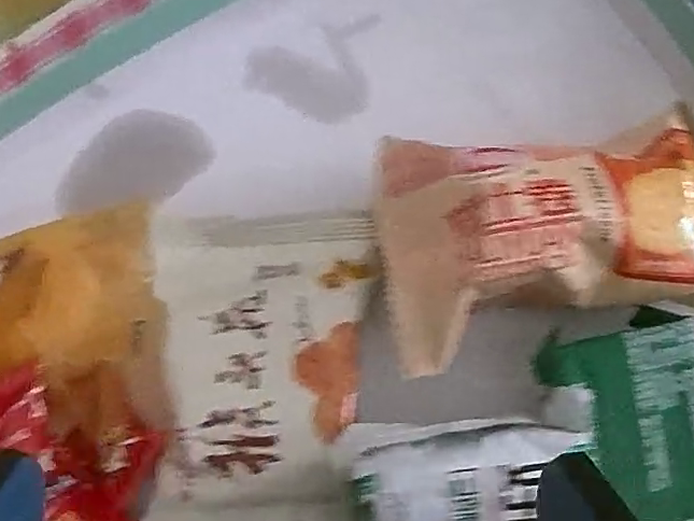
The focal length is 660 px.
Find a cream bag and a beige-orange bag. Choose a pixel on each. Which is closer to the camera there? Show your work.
Cream bag: at (261, 371), depth ~ 16.1 cm
Beige-orange bag: at (543, 231), depth ~ 13.7 cm
Comparison: 13.7 < 16.1
Closer to the camera: beige-orange bag
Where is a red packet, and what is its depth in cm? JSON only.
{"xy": [69, 511], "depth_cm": 16.1}
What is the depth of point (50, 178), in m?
0.21
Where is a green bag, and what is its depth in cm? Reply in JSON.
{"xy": [649, 414], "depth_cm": 13.7}
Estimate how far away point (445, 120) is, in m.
0.19
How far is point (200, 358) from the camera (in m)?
0.17
